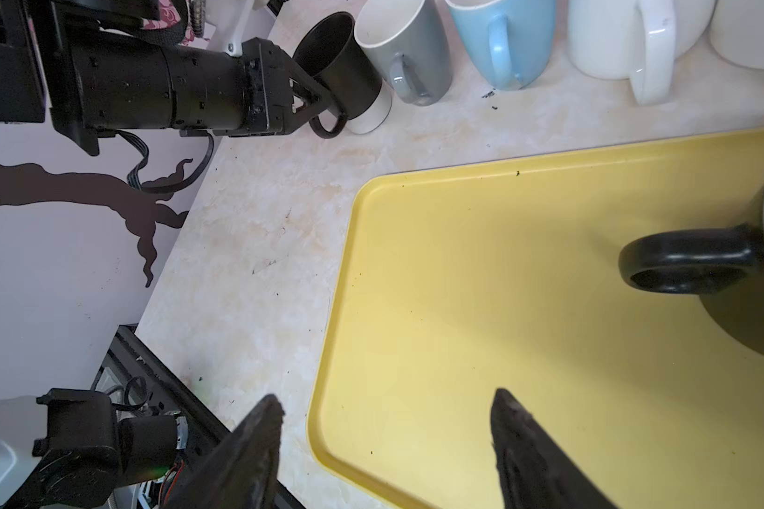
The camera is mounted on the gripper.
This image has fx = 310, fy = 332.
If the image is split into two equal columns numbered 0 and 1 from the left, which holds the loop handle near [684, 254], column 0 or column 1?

column 1

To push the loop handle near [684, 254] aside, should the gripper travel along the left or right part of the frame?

right

